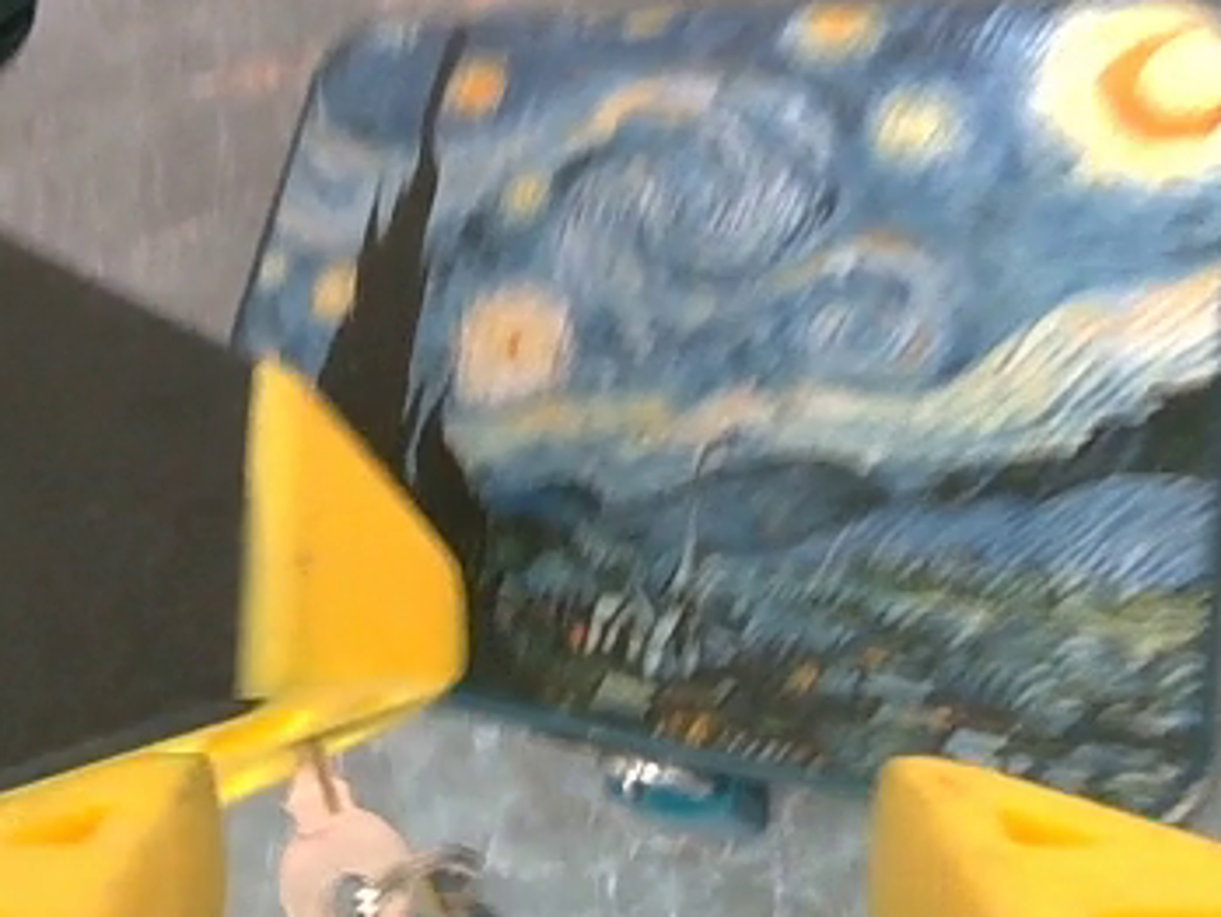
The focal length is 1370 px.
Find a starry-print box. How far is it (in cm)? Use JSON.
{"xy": [785, 344], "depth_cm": 21.6}
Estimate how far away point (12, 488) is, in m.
0.122
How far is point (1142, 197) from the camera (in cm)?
20.2
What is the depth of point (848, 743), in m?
0.189
